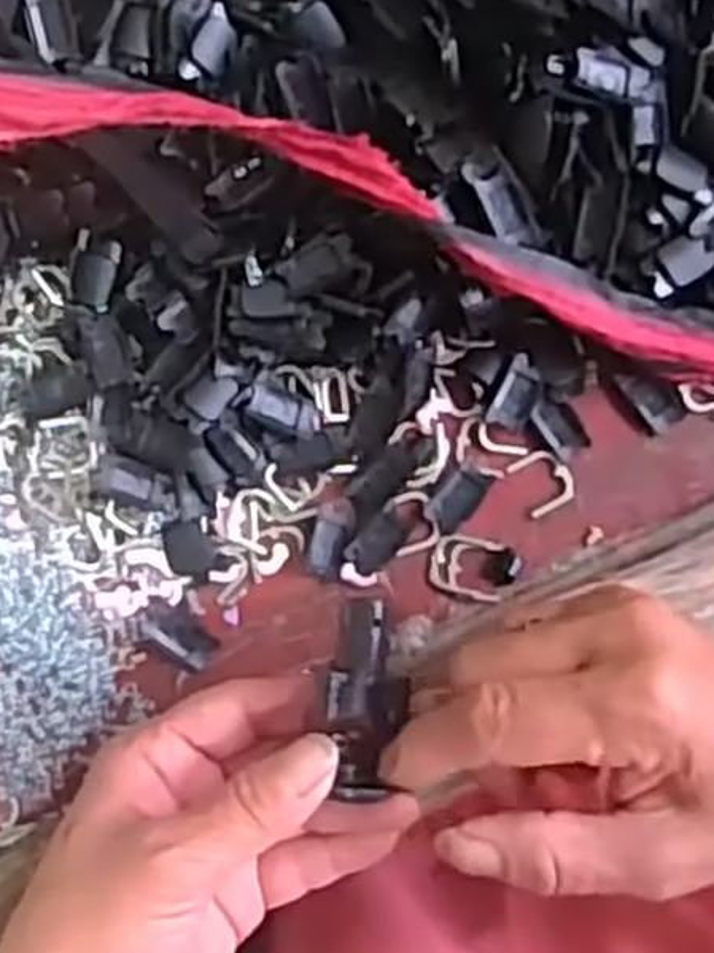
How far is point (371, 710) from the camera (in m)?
0.309
